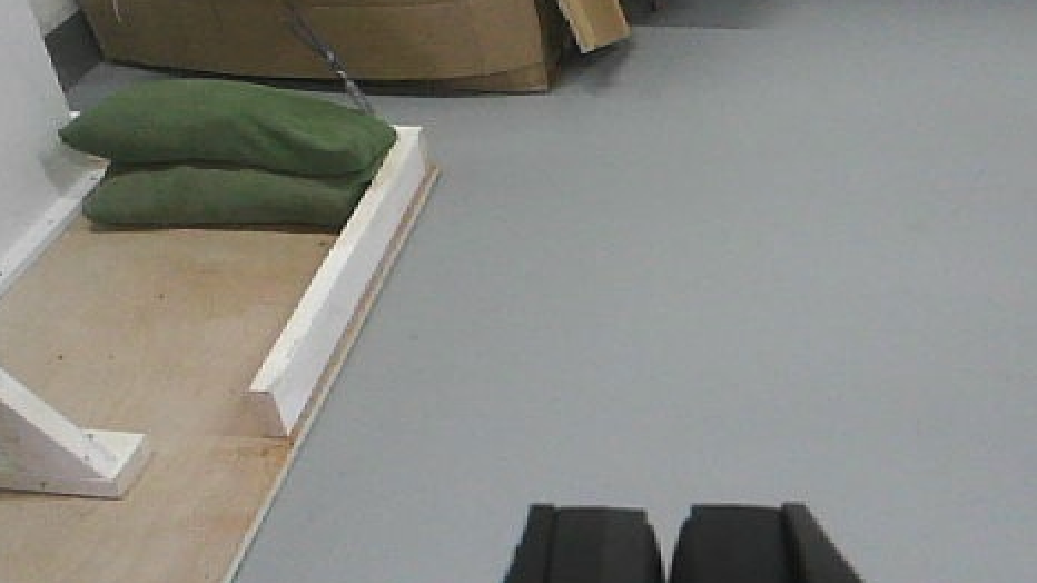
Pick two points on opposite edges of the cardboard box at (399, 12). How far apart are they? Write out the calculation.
True span ≈ 104.3 cm
Edge pixels: (85, 14), (622, 11)
Span in the image = √((622 − 85)² + (14 − 11)²) = 537 px
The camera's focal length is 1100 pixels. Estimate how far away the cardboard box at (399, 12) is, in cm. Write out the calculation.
Depth = focal length × true span / span in the image = 1100 × 104.3 / 537 = 213.6 cm
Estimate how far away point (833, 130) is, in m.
2.036
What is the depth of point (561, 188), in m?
1.892
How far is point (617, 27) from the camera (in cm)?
225.0
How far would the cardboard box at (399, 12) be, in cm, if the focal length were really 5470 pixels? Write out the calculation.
Depth = focal length × true span / span in the image = 5470 × 104.3 / 537 = 1062.4 cm
